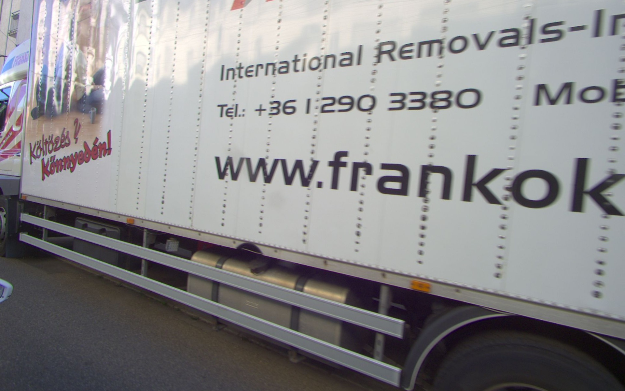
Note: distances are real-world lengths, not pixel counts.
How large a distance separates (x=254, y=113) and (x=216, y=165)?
546 millimetres

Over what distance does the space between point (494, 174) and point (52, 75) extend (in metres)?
5.19

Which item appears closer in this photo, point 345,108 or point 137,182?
point 345,108

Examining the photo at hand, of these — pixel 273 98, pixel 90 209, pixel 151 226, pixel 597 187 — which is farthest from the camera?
pixel 90 209

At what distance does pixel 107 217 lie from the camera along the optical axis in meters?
3.52

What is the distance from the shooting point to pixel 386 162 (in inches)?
79.7

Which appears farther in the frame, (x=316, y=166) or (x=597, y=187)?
(x=316, y=166)

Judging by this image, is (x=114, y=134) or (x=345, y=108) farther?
(x=114, y=134)

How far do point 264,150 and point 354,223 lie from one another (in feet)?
3.02

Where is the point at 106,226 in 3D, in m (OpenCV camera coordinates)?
(-2.37, 0.25, 3.67)

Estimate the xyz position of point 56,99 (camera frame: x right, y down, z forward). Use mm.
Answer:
(-3299, -1294, 4120)

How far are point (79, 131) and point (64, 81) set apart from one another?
74 cm

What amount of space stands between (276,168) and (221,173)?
1.86ft

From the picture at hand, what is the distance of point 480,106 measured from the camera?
1.76 m

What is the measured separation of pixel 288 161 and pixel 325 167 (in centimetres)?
29

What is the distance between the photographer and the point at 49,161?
13.8 ft

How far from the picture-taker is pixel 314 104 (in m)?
2.25

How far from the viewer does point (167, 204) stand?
3.00 m

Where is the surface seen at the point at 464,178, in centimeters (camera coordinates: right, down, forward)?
(84, -14, 179)

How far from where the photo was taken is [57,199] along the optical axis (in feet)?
13.3

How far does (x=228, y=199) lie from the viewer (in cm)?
263

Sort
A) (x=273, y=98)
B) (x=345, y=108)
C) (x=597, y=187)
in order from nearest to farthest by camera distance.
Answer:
(x=597, y=187), (x=345, y=108), (x=273, y=98)

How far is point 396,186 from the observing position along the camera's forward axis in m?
2.00
